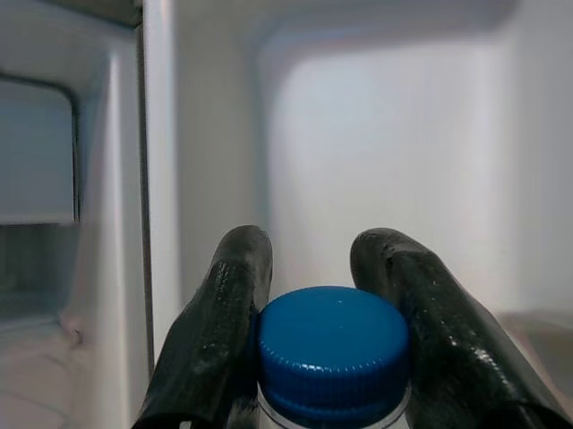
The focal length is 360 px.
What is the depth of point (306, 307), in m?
0.068
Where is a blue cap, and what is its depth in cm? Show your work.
Pixel: (334, 357)
Opposite edges: (260, 357), (408, 357)
Apparent size = 408 - 260 = 148 px
Physical size: about 2.5 cm
Distance = focal length * physical size / apparent size = 360 * 2.5 / 148 = 6.1 cm
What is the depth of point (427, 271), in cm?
7.1
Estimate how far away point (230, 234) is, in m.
0.096
